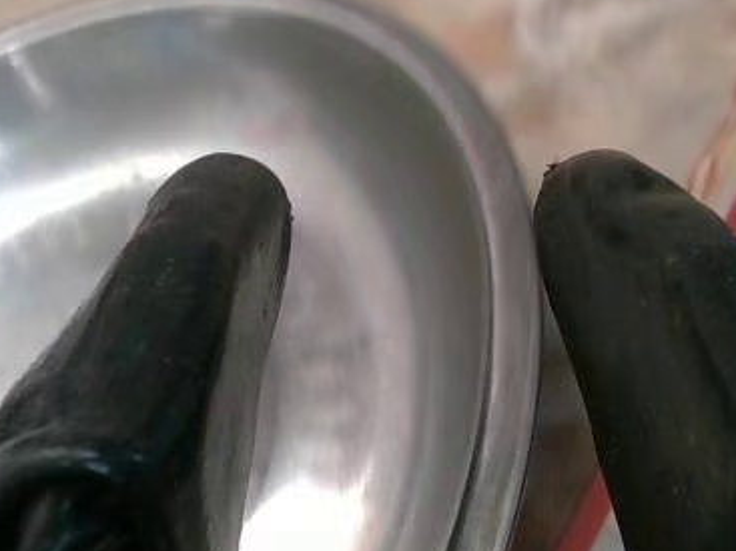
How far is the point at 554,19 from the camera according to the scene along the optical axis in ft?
0.577

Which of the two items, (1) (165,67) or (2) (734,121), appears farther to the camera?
(1) (165,67)

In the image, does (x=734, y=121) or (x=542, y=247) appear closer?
(x=542, y=247)

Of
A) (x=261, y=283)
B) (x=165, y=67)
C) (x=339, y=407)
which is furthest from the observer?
(x=165, y=67)

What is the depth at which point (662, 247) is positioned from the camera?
0.070 meters

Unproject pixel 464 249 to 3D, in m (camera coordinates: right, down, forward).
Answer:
(0.014, -0.004, 0.118)

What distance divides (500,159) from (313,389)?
0.050 metres

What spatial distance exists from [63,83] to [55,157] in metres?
0.017

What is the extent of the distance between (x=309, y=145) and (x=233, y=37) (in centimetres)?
3.1

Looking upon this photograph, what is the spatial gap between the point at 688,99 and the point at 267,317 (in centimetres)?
9.9

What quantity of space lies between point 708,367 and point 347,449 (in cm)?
7.5

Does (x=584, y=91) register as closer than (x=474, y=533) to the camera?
No

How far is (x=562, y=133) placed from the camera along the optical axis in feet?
0.495

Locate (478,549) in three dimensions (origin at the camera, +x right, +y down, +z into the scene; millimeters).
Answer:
(12, 29, 84)

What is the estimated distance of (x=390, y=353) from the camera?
0.128 meters

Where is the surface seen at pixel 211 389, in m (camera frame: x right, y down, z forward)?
(-0.012, 0.009, 0.061)

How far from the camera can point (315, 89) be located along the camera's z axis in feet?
0.524

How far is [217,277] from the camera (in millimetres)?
70

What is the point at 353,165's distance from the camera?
0.151 m

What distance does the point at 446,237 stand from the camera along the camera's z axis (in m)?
0.124

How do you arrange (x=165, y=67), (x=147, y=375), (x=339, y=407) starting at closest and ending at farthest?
(x=147, y=375) → (x=339, y=407) → (x=165, y=67)

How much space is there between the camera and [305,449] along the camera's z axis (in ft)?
0.429

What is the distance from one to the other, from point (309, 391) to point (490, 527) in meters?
0.057
